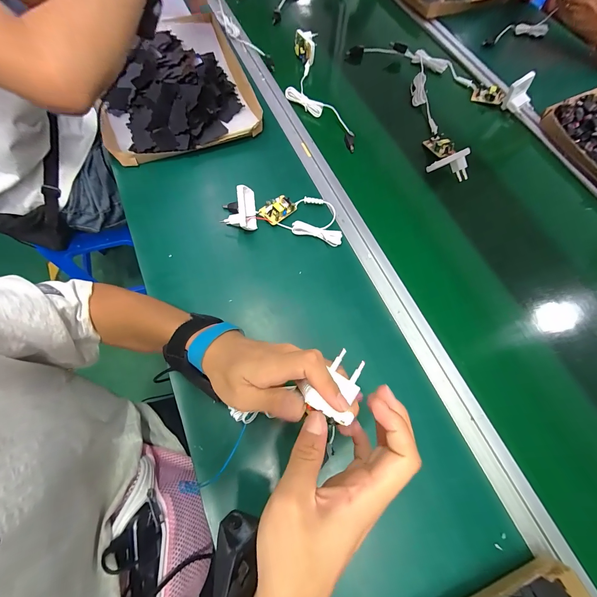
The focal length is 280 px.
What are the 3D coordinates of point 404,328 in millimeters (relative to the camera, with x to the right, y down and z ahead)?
(144, 41, 378)

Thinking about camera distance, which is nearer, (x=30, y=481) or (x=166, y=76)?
(x=30, y=481)

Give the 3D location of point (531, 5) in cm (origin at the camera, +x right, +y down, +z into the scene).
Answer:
(65.9, -83.1, 78.8)

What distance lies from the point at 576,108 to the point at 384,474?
0.776m

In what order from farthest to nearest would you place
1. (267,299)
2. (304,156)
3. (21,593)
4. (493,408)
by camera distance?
(493,408) > (304,156) > (267,299) > (21,593)

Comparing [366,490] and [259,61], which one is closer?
[366,490]

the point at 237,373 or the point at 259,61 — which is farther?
the point at 259,61

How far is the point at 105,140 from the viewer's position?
1.589ft

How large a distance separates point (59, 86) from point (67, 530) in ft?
1.625

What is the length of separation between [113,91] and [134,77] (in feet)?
0.155

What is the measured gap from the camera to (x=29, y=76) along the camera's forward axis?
0.334 meters

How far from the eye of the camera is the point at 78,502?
0.893ft

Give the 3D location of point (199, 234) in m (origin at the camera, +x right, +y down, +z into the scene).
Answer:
(-0.152, -0.099, 0.428)

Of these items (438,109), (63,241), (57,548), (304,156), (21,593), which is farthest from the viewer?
(63,241)

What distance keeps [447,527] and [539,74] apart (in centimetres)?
106.5

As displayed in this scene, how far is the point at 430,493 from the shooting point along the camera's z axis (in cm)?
31.6

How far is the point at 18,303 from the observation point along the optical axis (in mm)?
259

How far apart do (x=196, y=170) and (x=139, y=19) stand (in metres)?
0.217

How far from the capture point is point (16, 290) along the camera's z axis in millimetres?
268

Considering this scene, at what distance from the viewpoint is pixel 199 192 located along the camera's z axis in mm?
456

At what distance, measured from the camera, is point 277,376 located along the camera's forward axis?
0.666 feet

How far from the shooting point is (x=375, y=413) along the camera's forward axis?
18.9 centimetres

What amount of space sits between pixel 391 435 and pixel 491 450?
9.64 inches
